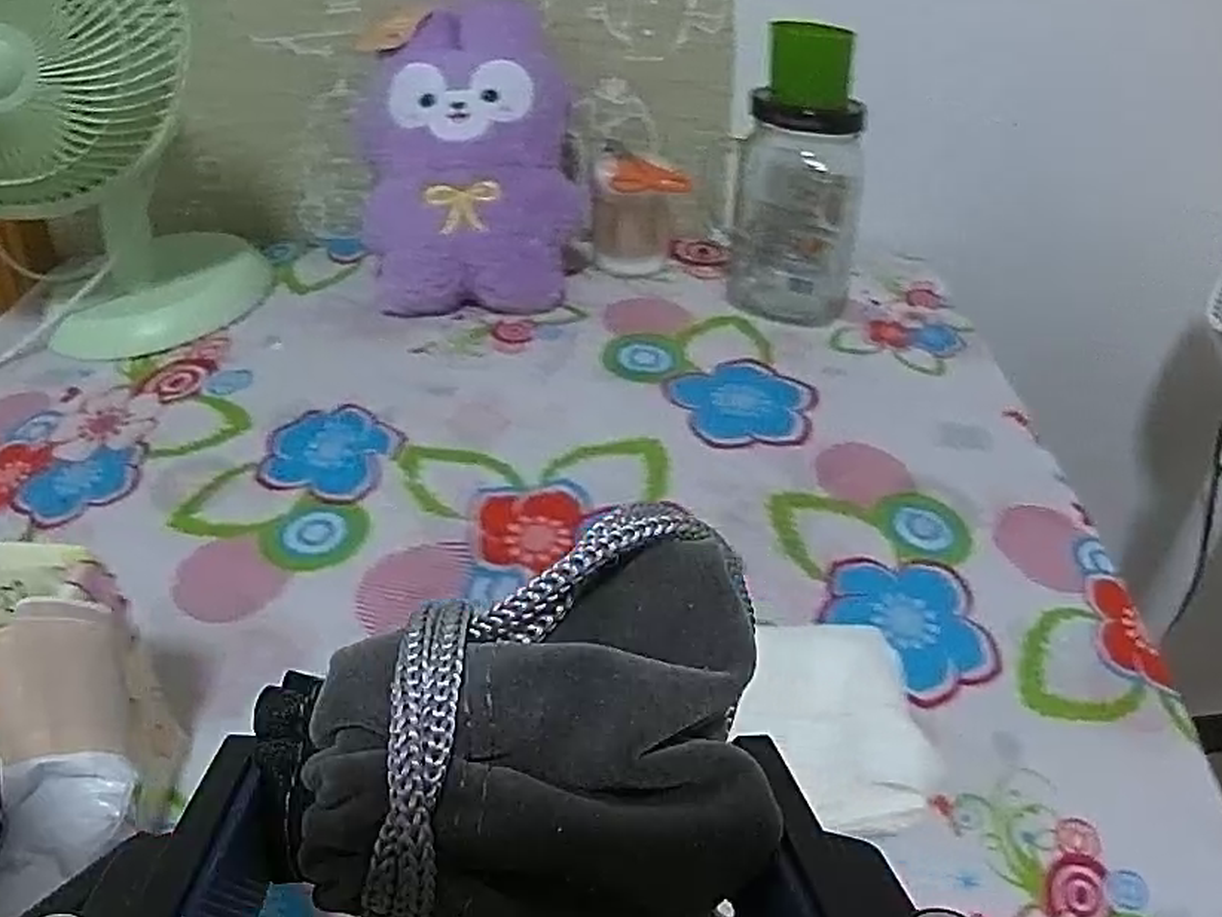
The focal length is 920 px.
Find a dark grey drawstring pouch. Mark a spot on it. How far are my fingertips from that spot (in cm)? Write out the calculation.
Where the fingertips would meet: at (504, 776), depth ≈ 12.9 cm
Dark grey drawstring pouch: at (558, 837), depth ≈ 9.1 cm
Ahead = object depth - fingertip depth = 9.1 - 12.9 = -3.8 cm
Right of the fingertips ≈ 0.5 cm
Down from the fingertips ≈ -0.4 cm
Total distance = √(ahead² + right² + down²) = √((-3.8)² + 0.5² + (-0.4)²) = 3.9 cm
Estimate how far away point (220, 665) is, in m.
0.35
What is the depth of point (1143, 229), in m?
0.60
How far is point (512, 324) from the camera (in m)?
0.56
